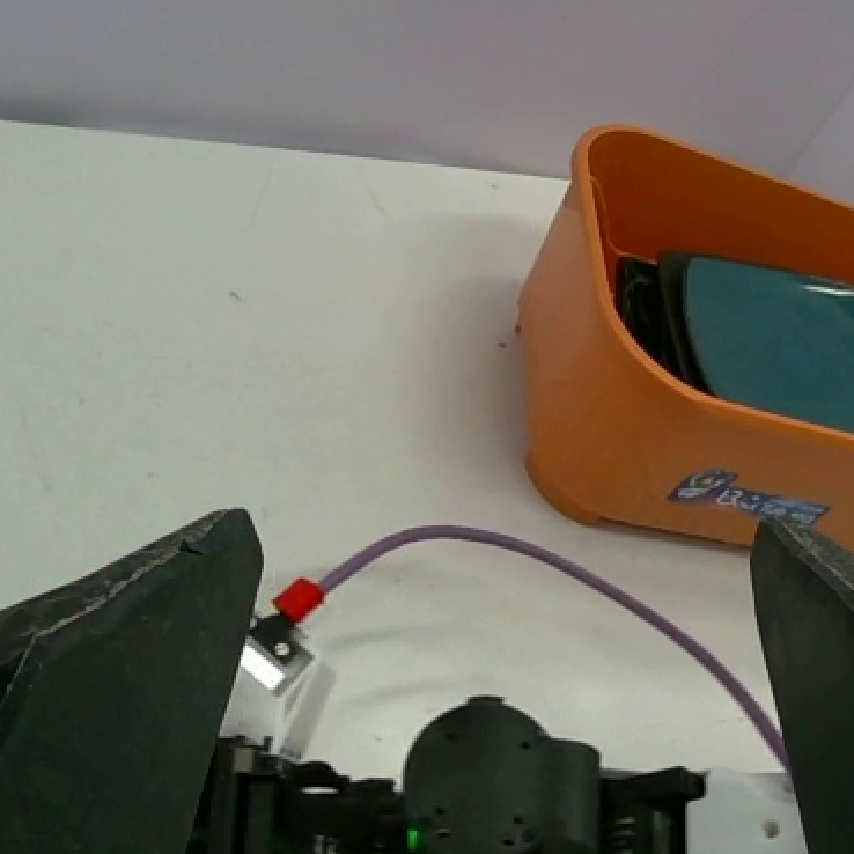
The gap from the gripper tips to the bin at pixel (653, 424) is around 16 inches.
